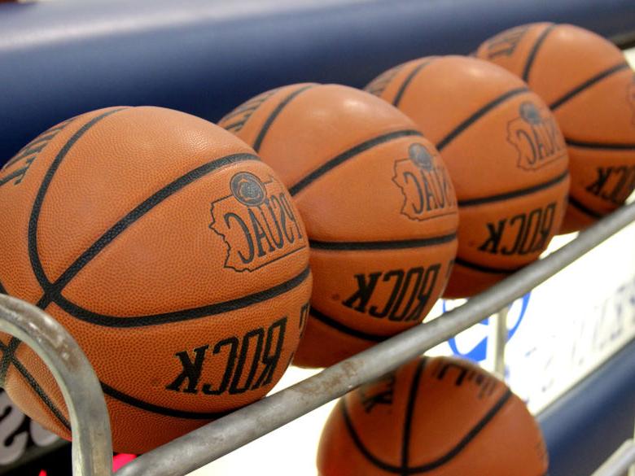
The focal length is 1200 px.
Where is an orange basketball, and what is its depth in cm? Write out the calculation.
Position in the image: (356, 211)
Endpoints: (315, 84), (396, 333)
Size in the image = √((396 - 315)² + (333 - 84)²) = 262 px
Physical size ≈ 22.3 cm
Distance = focal length · physical size / size in the image = 1200 · 22.3 / 262 = 102.1 cm
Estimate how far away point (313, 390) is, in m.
0.927
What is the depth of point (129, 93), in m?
1.175
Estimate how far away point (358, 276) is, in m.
1.003
